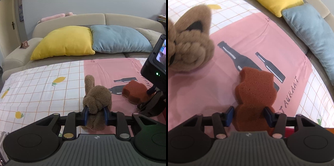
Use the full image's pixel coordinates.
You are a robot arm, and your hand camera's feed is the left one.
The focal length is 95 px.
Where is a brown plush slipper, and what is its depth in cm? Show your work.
Pixel: (96, 98)
Opposite edges: (95, 130), (98, 84)
Size in the image = √((98 − 95)² + (130 − 84)²) = 46 px
Physical size ≈ 6.8 cm
Depth = focal length × physical size ÷ size in the image = 95 × 6.8 ÷ 46 = 14.0 cm
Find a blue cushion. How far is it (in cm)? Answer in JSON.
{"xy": [119, 38], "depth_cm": 52.4}
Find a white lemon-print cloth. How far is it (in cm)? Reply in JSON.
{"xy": [32, 89], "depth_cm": 34.0}
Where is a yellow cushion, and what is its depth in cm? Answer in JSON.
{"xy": [66, 40], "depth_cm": 50.5}
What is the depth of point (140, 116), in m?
0.09
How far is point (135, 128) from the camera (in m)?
0.08
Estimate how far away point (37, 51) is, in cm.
51.0
